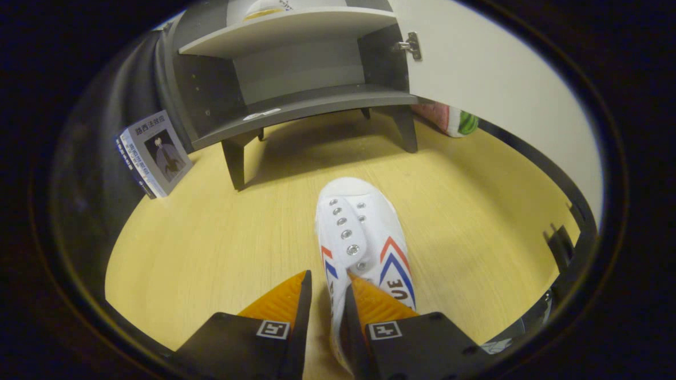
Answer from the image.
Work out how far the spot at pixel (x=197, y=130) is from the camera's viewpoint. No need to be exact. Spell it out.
two hundred millimetres

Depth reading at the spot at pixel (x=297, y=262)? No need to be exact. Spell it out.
one hundred seventy-six millimetres

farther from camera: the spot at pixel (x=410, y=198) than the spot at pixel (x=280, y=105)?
no

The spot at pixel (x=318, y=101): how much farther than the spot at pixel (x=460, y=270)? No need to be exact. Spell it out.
one hundred seven millimetres

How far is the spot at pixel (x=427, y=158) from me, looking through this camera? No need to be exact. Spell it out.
three hundred six millimetres

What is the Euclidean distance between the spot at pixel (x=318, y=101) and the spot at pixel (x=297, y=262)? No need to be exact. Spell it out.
two hundred forty-five millimetres

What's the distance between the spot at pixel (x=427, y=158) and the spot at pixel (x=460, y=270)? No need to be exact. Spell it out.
two hundred thirty-one millimetres

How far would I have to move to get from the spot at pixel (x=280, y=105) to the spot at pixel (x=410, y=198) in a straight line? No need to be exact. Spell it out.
two hundred sixty-five millimetres

